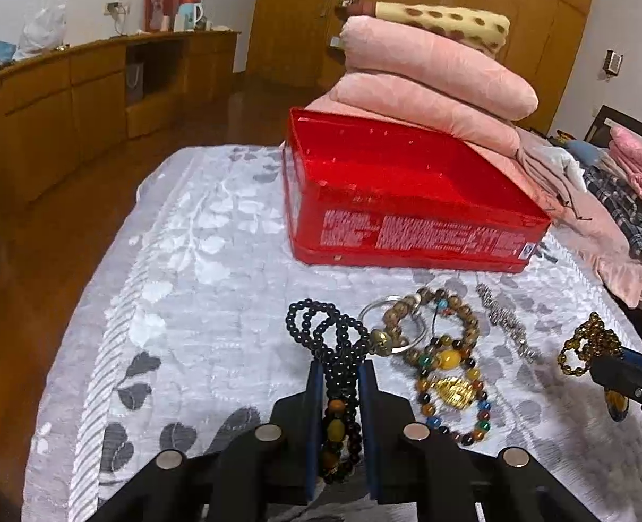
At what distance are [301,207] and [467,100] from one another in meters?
0.896

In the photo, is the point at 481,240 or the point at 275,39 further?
the point at 275,39

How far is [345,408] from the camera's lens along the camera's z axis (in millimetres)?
101

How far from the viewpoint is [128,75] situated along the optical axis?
132.4 cm

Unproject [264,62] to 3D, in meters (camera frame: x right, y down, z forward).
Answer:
(-0.698, -2.376, 3.339)

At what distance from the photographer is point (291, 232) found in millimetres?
257

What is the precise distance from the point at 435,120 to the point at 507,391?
2.964 ft

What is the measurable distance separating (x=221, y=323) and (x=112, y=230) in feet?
3.456

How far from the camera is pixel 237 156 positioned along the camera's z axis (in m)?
0.388

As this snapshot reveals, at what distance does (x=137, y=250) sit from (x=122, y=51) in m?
1.645

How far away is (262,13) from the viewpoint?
297.0 centimetres

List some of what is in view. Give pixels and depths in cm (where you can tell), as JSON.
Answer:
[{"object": "grey leaf-patterned bedspread", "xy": [192, 254], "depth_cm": 23.5}, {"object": "black bead necklace", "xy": [322, 323]}, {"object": "wooden sideboard", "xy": [75, 100]}, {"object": "open red tin box", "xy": [410, 200], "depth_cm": 22.3}]

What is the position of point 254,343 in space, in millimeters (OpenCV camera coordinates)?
(-40, 48, 185)

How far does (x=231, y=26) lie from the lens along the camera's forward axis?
2720mm

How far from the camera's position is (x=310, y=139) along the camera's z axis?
0.404 m

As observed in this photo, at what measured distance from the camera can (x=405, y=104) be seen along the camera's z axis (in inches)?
34.36

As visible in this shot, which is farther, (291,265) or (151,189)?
(151,189)
